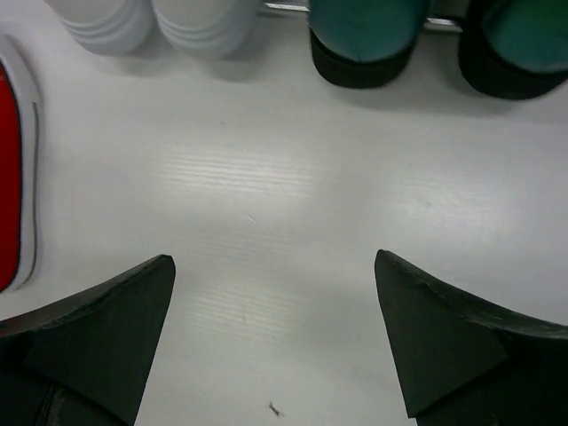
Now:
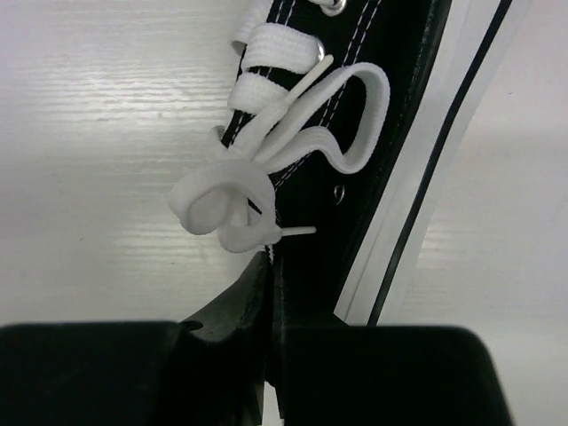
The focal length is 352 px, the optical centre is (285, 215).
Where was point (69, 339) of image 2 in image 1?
on the gripper
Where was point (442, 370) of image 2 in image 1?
on the gripper
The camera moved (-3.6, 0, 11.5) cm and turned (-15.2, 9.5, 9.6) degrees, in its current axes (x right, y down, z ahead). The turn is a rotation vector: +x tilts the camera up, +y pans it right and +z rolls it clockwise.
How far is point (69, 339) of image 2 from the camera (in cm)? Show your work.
Match in image 1: it moves with the camera, so can't triangulate
Depth by eye ≈ 3.3 cm
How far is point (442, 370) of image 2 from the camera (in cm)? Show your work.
Match in image 1: it moves with the camera, so can't triangulate
Depth by eye ≈ 3.1 cm
